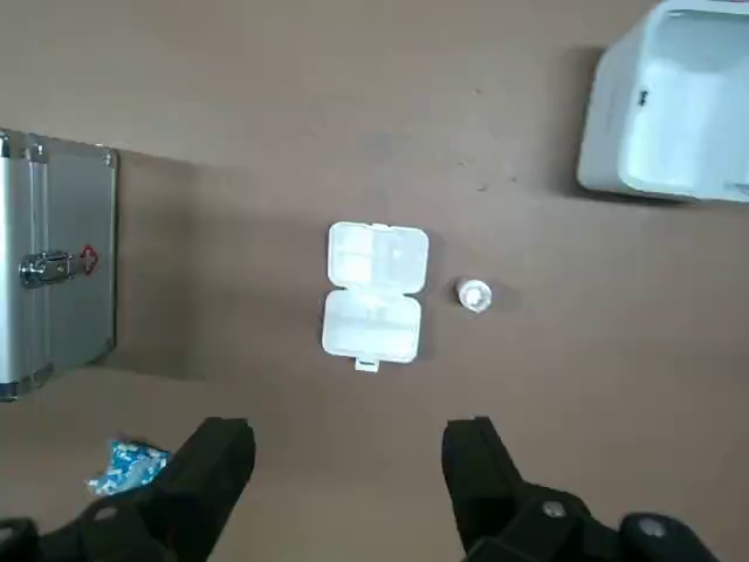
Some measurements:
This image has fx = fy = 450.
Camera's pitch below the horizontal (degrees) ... 79
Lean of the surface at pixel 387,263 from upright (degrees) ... 79
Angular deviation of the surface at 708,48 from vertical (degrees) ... 5
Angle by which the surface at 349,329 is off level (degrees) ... 9
